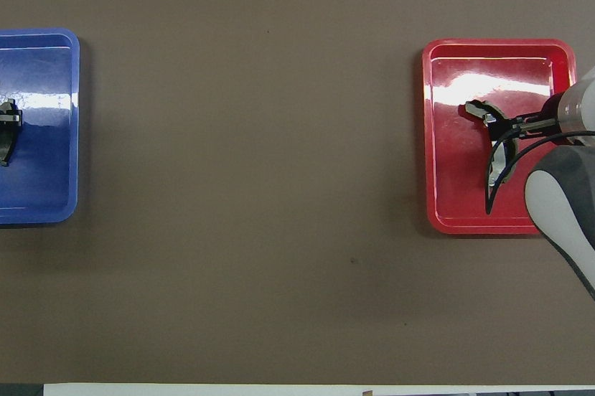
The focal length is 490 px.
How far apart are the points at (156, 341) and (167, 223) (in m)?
0.194
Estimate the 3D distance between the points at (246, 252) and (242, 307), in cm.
9.0
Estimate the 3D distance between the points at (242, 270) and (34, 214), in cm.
36.2
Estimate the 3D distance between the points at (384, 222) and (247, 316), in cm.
28.1
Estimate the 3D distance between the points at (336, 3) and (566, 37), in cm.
41.2
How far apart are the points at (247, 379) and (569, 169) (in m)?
0.597
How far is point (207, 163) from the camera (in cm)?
85.0
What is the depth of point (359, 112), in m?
0.867
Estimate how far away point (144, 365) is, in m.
0.815
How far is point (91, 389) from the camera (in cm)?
81.2
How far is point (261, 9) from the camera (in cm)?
88.6
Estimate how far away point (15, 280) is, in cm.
82.2
